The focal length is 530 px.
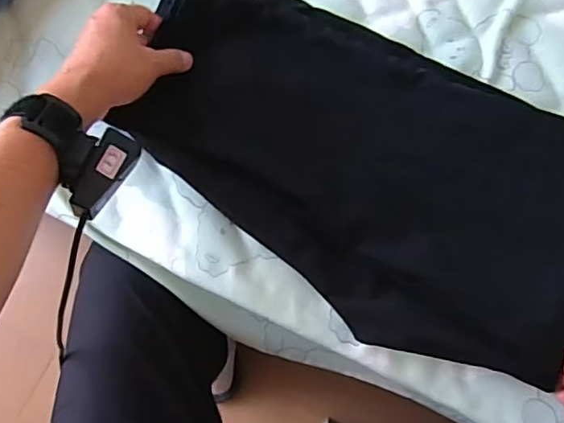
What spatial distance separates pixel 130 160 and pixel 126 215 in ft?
0.430

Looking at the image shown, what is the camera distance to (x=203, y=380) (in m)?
0.555

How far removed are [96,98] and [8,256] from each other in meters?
0.146

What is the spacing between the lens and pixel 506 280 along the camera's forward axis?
0.496 meters

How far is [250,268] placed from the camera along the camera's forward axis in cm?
52.7

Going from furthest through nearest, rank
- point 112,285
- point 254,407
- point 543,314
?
1. point 254,407
2. point 112,285
3. point 543,314

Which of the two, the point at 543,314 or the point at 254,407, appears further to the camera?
the point at 254,407

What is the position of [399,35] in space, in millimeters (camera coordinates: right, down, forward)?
(130, -195, 585)

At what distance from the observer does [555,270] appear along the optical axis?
0.495 metres

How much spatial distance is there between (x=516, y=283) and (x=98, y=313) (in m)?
0.408

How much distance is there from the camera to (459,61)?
0.575 meters

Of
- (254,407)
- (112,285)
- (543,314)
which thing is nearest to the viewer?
(543,314)

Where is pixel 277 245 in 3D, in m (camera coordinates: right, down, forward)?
(-0.004, 0.033, 0.505)

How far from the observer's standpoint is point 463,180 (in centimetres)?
51.6

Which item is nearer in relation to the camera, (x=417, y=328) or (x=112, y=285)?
(x=417, y=328)

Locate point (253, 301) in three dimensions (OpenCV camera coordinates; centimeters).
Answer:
(-2.8, 8.9, 52.6)

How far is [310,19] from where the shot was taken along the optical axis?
1.765 ft

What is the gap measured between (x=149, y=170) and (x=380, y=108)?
0.243m

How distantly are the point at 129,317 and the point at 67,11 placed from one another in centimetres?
34.2

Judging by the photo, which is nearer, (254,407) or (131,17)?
(131,17)

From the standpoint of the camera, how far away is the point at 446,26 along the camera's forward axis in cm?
58.7

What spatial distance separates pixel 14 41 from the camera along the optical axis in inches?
22.49

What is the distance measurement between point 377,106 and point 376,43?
6.9cm
